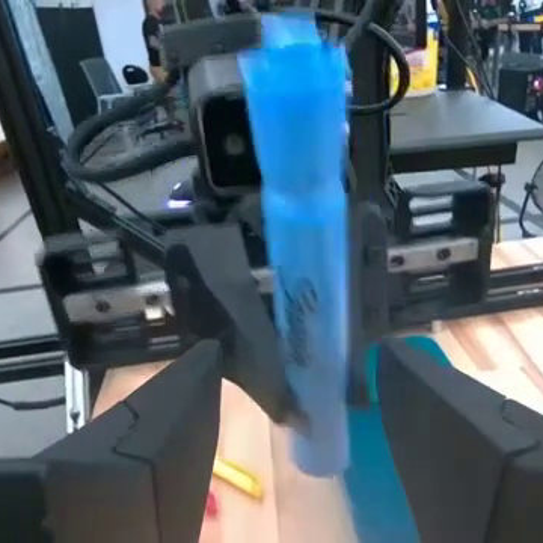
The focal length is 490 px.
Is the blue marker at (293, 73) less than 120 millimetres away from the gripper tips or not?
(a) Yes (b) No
(a) Yes
